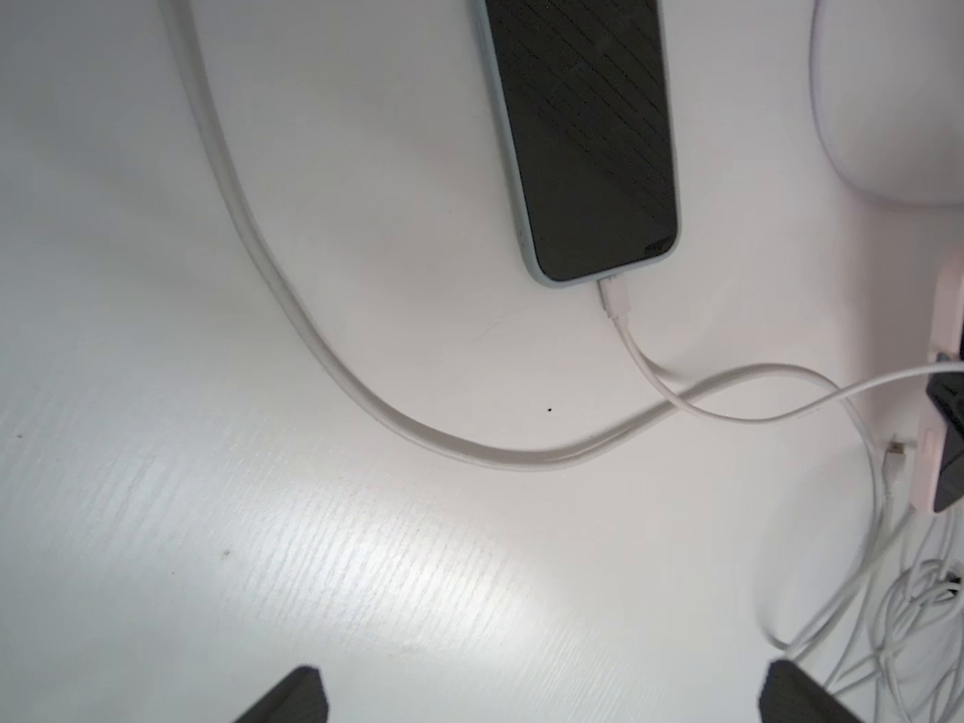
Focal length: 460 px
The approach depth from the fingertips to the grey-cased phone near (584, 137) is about 146 mm.
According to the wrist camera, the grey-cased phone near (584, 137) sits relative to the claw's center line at 98 mm up.
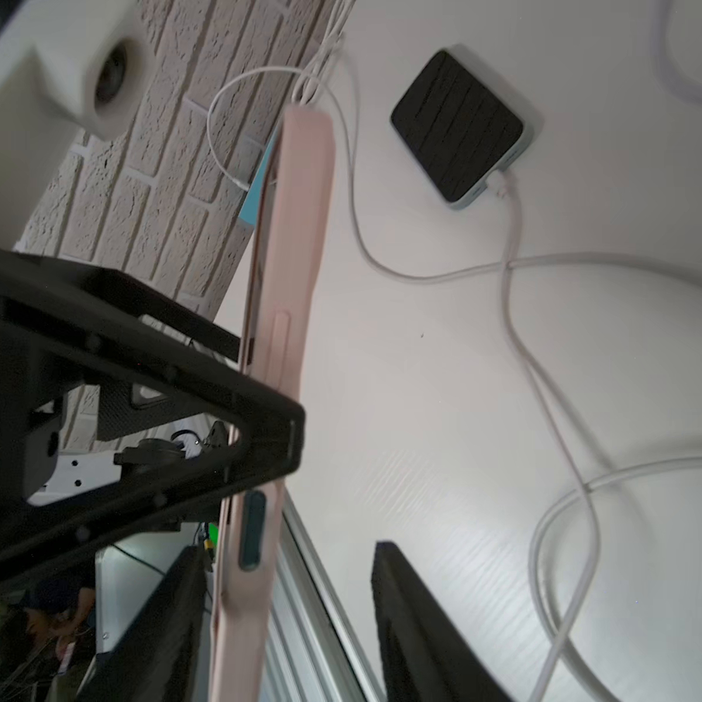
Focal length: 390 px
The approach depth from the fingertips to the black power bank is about 302 mm.
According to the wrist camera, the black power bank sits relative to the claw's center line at 88 mm up.
